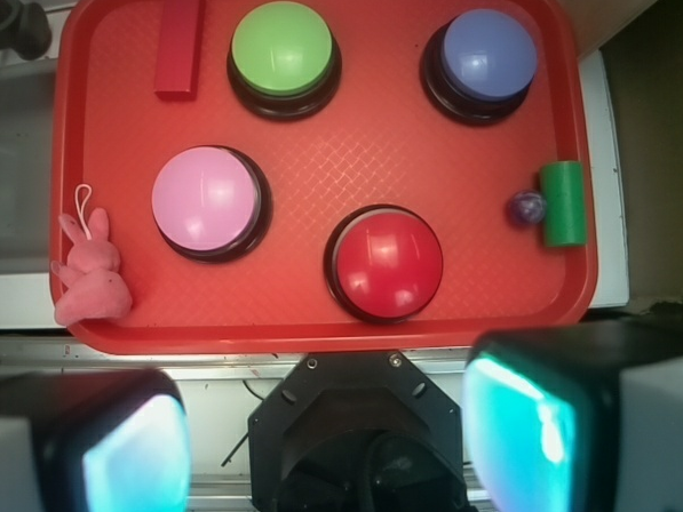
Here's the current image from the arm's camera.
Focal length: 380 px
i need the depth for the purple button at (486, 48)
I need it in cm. 26.9 centimeters
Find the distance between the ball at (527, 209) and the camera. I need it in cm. 27.4 centimeters
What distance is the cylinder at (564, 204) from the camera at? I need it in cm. 27.2 centimeters
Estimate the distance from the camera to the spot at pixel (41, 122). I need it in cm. 28.4 centimeters
